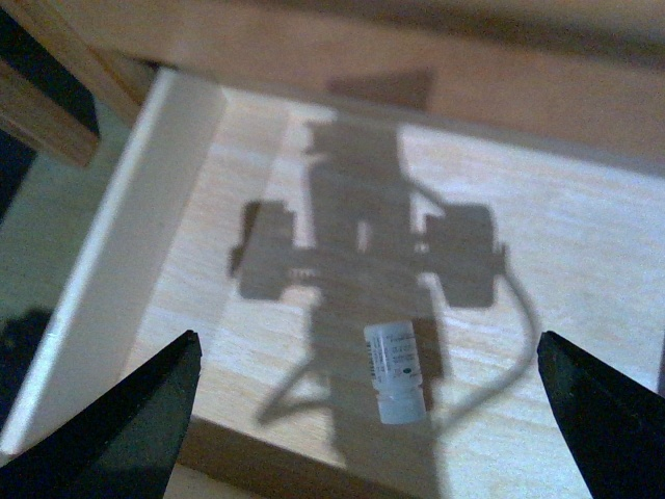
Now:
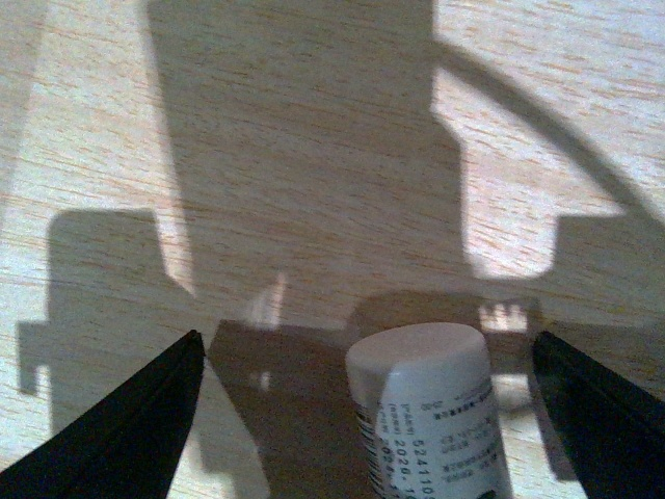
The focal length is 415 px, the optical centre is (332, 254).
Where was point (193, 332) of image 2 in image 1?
on the gripper
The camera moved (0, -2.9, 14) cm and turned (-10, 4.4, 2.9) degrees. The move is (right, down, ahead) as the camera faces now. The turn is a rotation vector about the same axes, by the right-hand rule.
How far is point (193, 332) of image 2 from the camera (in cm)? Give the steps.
Same point in image 1: it moves with the camera, so can't triangulate
Depth ≈ 9.8 cm
